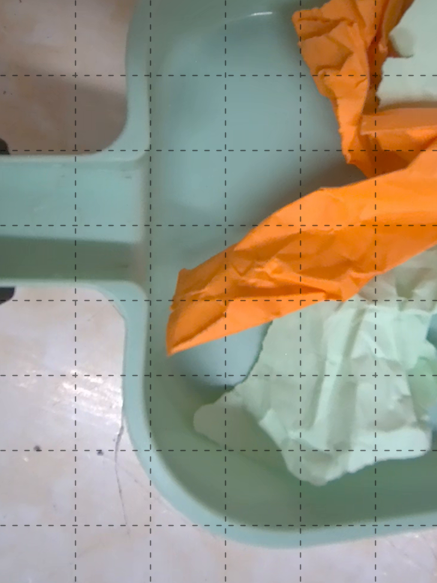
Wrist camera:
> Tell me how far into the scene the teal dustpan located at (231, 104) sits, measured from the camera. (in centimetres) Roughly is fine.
11
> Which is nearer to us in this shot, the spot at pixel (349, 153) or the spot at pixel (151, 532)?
spot at pixel (349, 153)
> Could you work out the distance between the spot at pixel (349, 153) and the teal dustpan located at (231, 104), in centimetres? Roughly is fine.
4
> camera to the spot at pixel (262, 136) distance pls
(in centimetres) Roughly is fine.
11
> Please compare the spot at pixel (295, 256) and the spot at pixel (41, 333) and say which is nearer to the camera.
spot at pixel (295, 256)
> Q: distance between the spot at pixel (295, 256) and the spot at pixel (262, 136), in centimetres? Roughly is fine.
4
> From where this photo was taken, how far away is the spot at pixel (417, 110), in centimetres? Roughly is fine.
8
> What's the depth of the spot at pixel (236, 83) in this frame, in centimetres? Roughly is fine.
11
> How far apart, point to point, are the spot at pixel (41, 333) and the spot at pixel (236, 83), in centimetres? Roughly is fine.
9
